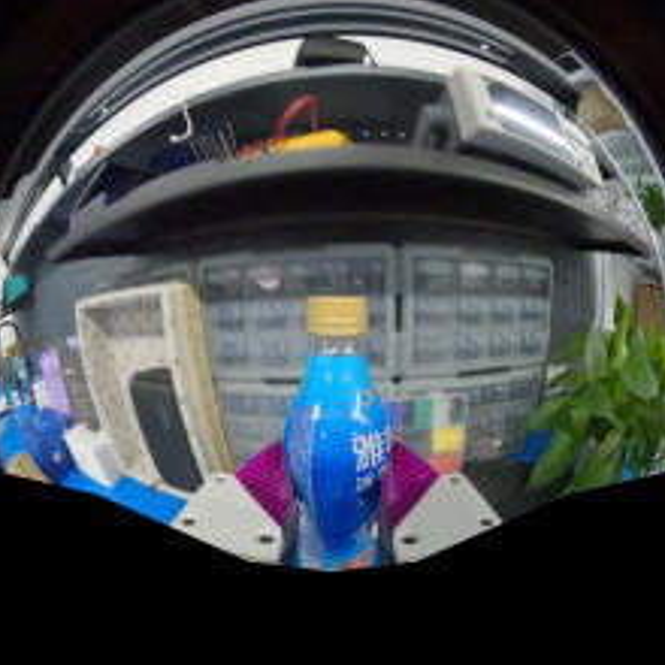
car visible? no
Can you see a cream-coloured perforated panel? yes
